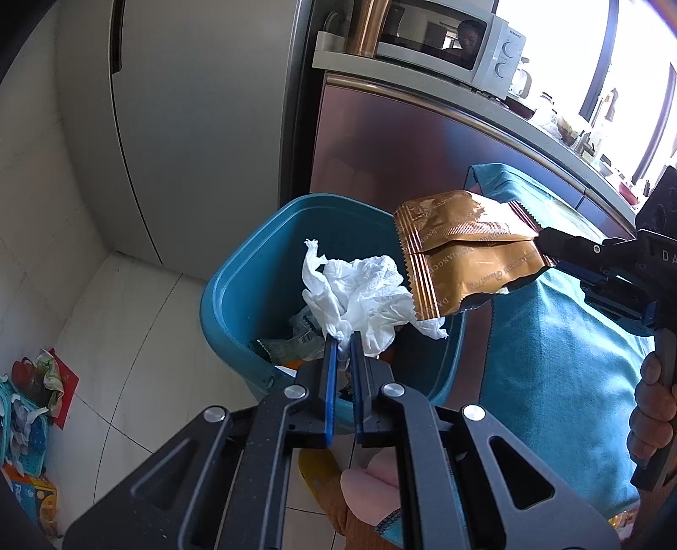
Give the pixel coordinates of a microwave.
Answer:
(457, 38)

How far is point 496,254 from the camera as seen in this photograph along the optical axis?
0.364 ft

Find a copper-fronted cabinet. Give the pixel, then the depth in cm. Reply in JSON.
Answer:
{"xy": [402, 140], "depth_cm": 51.0}

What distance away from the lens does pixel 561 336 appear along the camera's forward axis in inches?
5.29

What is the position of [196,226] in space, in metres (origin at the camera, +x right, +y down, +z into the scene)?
(-0.427, -0.141, 0.680)

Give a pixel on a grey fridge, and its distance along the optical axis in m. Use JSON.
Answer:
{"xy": [203, 118], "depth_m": 0.429}

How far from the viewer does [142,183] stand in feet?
1.885

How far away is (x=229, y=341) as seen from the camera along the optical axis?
5.85 inches

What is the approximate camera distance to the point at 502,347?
0.150m

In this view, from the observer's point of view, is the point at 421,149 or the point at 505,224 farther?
the point at 421,149

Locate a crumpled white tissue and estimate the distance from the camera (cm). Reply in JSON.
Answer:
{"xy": [360, 291], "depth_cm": 13.5}

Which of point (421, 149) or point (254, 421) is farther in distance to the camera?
point (421, 149)

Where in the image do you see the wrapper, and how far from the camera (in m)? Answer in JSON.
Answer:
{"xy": [460, 253], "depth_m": 0.110}

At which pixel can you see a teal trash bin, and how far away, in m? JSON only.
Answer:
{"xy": [237, 296], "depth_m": 0.211}

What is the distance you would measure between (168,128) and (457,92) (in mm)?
646

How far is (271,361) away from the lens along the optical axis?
27.2 cm

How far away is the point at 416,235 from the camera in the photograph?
0.408 feet

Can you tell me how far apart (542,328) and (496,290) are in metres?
0.080

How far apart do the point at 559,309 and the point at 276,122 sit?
0.522m

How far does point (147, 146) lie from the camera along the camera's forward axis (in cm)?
47.9

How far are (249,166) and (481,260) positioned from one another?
0.538 metres

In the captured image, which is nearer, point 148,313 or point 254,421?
point 254,421

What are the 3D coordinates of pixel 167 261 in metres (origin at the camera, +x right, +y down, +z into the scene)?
(-0.669, -0.049, 0.843)
